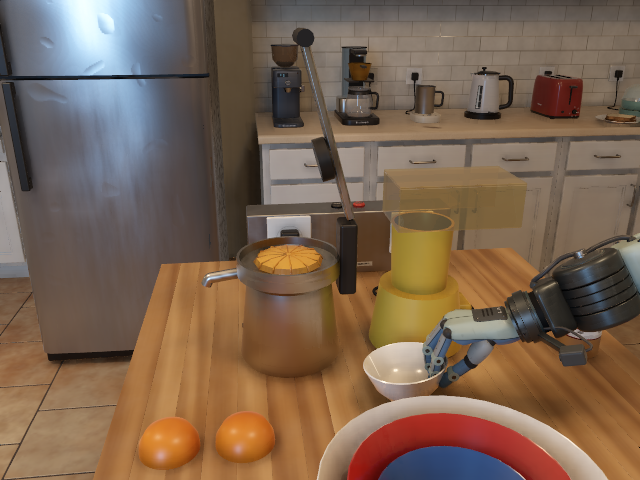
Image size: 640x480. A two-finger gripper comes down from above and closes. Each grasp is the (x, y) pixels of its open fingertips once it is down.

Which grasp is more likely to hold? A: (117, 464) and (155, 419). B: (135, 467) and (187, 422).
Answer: B

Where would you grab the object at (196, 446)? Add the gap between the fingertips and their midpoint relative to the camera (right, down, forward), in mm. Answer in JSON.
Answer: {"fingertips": [[129, 455], [208, 439]], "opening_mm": 90, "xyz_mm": [-178, 245, 698]}

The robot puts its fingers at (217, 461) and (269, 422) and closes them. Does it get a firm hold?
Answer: Yes

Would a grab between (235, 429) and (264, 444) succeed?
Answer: No

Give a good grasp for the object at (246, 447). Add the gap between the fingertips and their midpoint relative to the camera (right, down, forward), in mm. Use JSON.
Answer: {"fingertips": [[207, 445], [282, 437]], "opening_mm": 89, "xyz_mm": [-89, 241, 707]}

